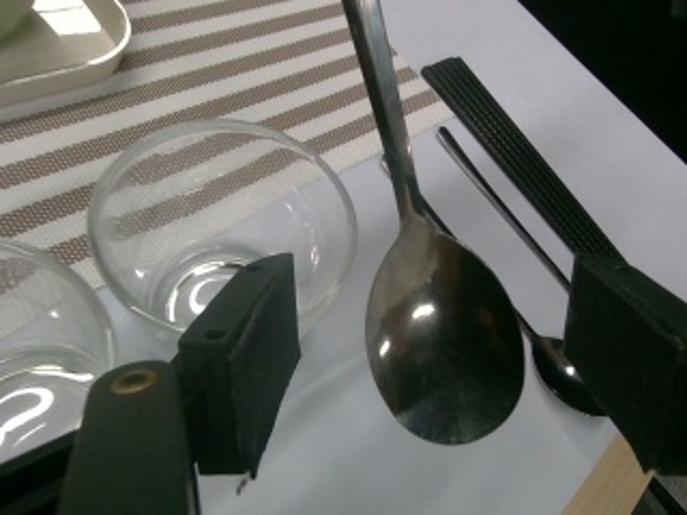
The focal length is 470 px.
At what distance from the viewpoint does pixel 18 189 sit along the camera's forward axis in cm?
21.4

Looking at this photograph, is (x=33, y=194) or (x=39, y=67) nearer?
(x=33, y=194)

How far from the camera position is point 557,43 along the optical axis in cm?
38.8

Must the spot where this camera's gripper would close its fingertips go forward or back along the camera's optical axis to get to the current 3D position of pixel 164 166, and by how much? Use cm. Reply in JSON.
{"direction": "forward", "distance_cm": 4.6}

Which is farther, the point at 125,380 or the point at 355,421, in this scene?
the point at 355,421

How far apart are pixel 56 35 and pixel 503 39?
306mm

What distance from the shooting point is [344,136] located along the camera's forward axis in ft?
0.905

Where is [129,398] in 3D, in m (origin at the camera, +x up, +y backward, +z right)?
(-0.019, -0.065, -0.029)

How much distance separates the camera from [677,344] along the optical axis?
0.208 feet

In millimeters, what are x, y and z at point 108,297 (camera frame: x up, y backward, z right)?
(-17, -203, -97)

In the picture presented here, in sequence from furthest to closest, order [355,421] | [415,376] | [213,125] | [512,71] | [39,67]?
[512,71] > [39,67] > [355,421] > [213,125] > [415,376]

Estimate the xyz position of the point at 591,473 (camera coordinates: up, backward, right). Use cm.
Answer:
(-11.0, -22.5, 12.6)

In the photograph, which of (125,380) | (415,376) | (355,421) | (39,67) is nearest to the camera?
(125,380)

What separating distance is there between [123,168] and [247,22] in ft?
0.659

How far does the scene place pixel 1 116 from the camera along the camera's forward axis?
224mm

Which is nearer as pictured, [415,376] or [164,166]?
[415,376]

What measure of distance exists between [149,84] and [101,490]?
248 millimetres

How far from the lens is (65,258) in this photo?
0.673ft

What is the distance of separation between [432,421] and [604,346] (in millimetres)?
39

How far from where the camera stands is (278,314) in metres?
0.092

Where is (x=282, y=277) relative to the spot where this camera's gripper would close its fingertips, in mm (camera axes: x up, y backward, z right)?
(4, 17, -32)

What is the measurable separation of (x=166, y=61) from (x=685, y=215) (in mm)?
371

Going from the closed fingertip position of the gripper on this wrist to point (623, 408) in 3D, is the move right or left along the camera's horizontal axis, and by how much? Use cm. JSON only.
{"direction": "right", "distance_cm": 2.9}

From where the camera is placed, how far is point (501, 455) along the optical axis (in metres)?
0.213

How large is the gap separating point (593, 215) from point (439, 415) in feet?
0.856

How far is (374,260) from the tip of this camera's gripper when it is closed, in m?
0.131

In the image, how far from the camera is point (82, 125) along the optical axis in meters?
0.236
